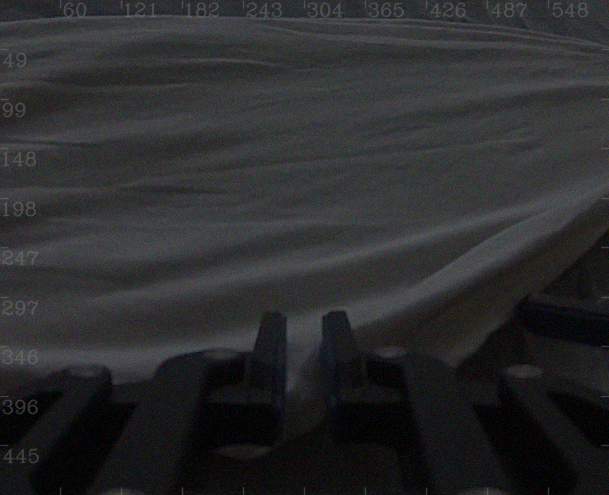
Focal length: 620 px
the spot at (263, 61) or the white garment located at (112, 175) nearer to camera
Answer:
The white garment located at (112, 175).
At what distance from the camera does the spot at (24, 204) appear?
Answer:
Approx. 17.5 cm.
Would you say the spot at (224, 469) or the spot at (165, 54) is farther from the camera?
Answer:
The spot at (165, 54).
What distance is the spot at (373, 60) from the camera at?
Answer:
Approx. 27.5 cm.
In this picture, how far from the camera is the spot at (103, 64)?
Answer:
Approx. 21.0 cm.
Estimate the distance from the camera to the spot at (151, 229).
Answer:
Approx. 19.0 cm.
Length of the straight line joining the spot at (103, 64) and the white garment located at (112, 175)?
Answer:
Approx. 4.7 cm.
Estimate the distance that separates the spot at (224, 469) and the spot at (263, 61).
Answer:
Approx. 16.1 cm.
